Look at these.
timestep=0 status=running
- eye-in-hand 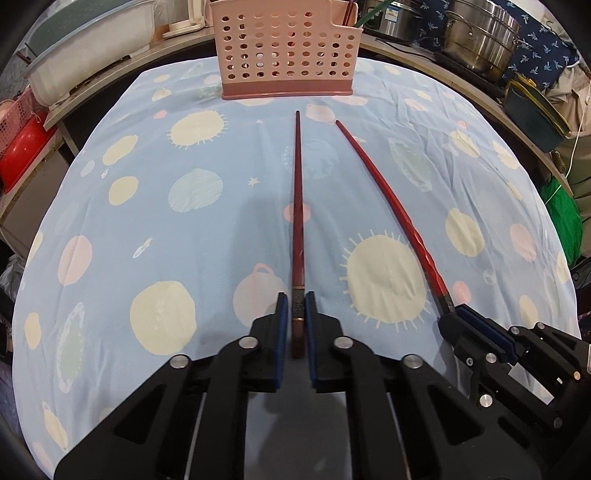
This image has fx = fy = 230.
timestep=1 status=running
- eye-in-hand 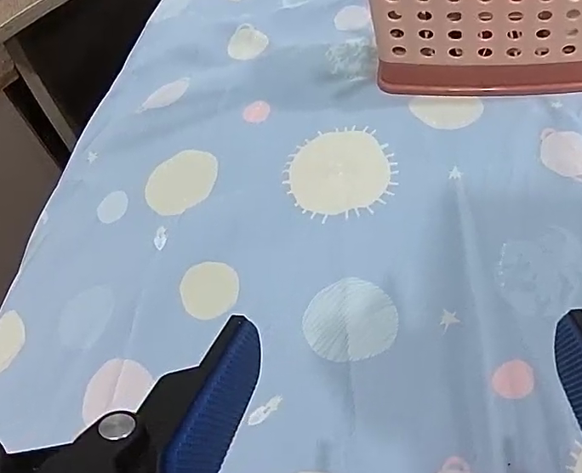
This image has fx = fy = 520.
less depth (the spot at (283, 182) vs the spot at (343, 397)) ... The spot at (343, 397)
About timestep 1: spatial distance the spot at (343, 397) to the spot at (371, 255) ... 8.0cm
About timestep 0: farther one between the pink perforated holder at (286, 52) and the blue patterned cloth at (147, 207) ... The pink perforated holder
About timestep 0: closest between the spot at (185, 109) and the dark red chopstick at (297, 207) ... The dark red chopstick at (297, 207)
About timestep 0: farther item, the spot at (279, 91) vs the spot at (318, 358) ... The spot at (279, 91)
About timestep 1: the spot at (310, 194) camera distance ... 31.3cm
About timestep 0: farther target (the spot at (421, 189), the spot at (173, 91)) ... The spot at (173, 91)
